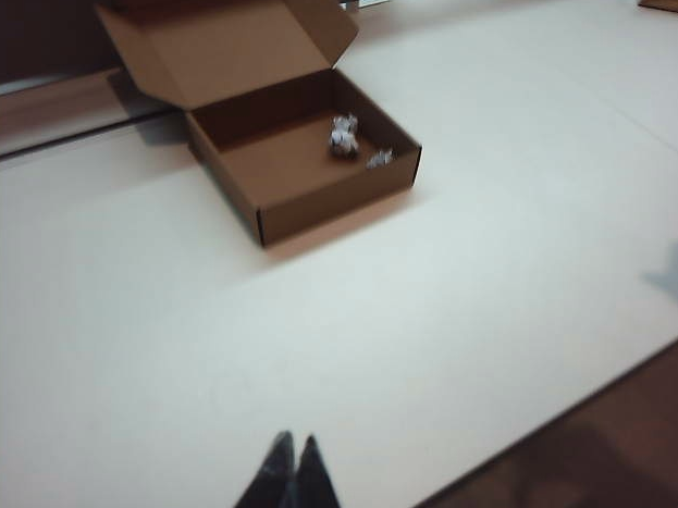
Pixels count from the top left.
Please estimate how far the spot at pixel <291, 74> lies from the spot at pixel <126, 361>. Give it in metres. A rough figure will do. Tell me briefly.
Answer:
Looks like 0.39 m.
How far apart are the spot at pixel <393, 404> and the spot at pixel <467, 119> in real space, point to point (metres)? A rough figure will do. Tell me briefly.
Answer:
Roughly 0.43 m in a straight line.
Is the spot at pixel <315, 254> at less than 1 m from the camera?
Answer:
Yes.
Let me know the depth of the spot at pixel <291, 74>. Give it in metres. A rough figure will do. Tell me briefly.
Answer:
Depth: 0.63 m.
Of the spot at pixel <467, 119> and the spot at pixel <596, 29>, which is a longer way from the camera? Answer in a sentence.
Answer:
The spot at pixel <596, 29> is deeper.
Is the spot at pixel <393, 404> or is the spot at pixel <638, 136> the farther one from the camera? Answer in a sentence.
Answer:
The spot at pixel <638, 136> sits farther back.
depth of the spot at pixel <126, 361>
Give it in metres. A rough figure will do. Answer in a sentence.
Answer:
It's 0.45 m away.
If I drew a straight line from the spot at pixel <596, 29> to the spot at pixel <315, 254>, how long would it be (metres)? A rough figure will do. Tell me briefly.
Answer:
Just about 0.68 m.
